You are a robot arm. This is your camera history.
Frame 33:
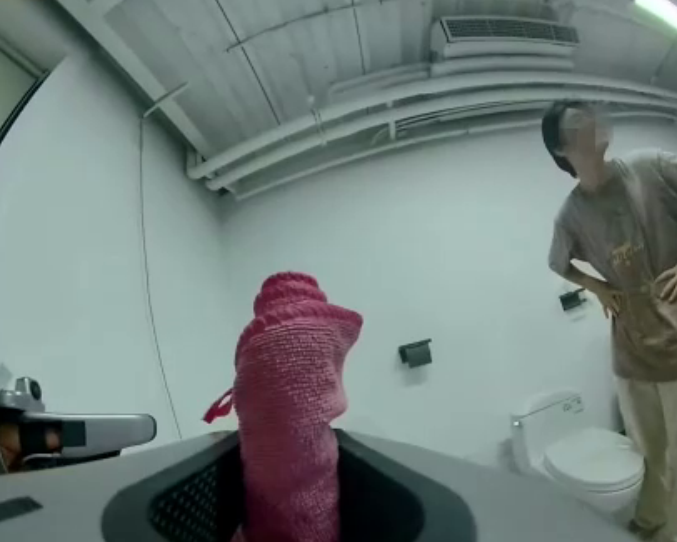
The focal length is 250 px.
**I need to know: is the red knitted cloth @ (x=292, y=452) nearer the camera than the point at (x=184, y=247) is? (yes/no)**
Yes

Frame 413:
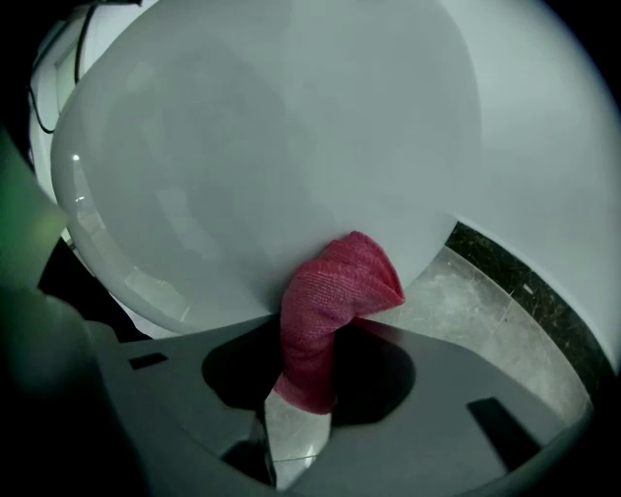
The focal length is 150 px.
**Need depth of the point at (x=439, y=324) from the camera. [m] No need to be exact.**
Close to 0.2 m.

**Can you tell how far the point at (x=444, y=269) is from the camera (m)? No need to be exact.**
Looks like 0.3 m.

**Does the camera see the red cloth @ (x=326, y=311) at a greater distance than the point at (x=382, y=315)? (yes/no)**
No

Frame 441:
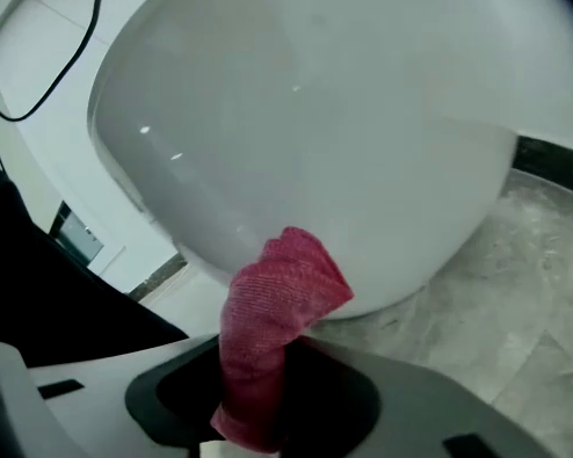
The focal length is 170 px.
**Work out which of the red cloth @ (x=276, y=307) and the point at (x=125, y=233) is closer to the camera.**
That would be the red cloth @ (x=276, y=307).

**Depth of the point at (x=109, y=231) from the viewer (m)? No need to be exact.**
Depth: 0.7 m.

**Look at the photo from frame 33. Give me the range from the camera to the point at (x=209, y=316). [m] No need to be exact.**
I'd say 1.4 m.

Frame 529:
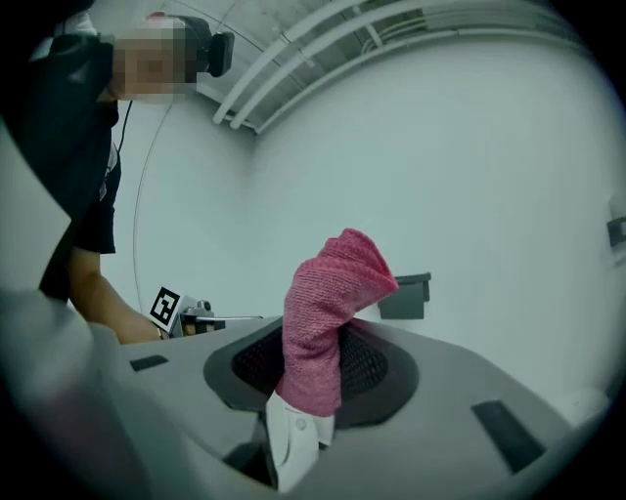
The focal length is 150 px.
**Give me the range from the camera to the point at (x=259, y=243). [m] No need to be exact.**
I'd estimate 1.0 m.

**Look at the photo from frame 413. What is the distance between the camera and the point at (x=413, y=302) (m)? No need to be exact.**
0.3 m from the camera.

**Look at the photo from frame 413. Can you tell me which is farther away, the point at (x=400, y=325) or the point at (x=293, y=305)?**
The point at (x=400, y=325) is more distant.

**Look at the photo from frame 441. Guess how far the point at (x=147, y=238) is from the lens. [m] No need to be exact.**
Its depth is about 0.8 m.

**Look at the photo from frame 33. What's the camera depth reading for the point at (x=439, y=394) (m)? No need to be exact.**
1.3 m, roughly.

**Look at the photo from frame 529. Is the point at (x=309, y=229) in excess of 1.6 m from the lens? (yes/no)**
No

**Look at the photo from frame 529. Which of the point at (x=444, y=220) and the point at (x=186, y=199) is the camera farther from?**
The point at (x=186, y=199) is the farther one.

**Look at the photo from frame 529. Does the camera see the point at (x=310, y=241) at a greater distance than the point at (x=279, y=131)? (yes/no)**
No

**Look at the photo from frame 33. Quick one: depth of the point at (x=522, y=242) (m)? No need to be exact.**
I'd say 1.6 m.

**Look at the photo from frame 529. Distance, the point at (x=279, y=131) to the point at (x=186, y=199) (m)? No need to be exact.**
It comes to 1.0 m.

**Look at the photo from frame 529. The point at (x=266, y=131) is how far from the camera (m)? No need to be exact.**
The depth is 1.3 m.

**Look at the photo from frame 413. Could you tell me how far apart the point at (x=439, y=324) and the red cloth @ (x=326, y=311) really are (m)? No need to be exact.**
approx 0.3 m

